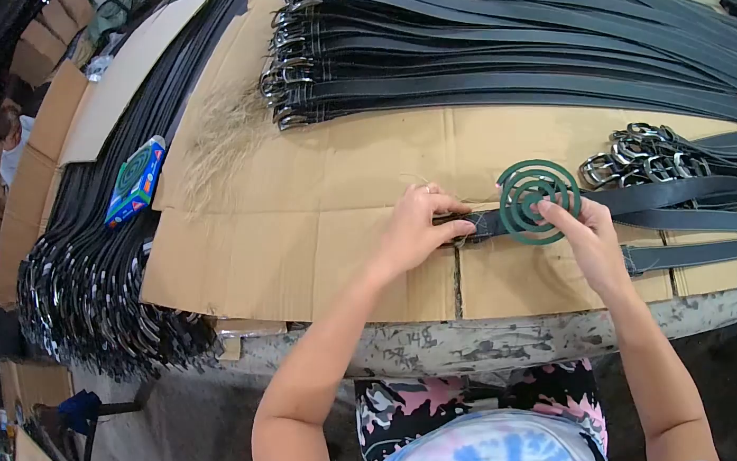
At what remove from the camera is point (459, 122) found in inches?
17.70

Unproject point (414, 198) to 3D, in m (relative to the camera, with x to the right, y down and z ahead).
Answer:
(0.048, -0.034, 0.340)

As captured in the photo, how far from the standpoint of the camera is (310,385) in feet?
0.97

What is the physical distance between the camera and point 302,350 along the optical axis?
1.002 ft

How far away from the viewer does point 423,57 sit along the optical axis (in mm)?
431

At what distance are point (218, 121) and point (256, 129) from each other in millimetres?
76

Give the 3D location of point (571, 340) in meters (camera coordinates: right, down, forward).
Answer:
(0.231, 0.126, 0.306)

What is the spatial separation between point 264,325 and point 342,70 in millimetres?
382

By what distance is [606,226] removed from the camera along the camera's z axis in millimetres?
253

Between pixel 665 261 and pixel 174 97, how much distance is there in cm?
94.0

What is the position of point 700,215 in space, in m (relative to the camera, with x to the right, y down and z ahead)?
(0.453, -0.037, 0.272)

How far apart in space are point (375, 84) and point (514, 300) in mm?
356

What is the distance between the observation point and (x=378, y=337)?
375 millimetres

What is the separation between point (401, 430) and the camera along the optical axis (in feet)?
1.30

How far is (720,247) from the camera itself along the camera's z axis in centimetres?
27.1

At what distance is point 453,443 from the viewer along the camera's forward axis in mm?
302

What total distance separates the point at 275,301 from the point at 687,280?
56.0cm
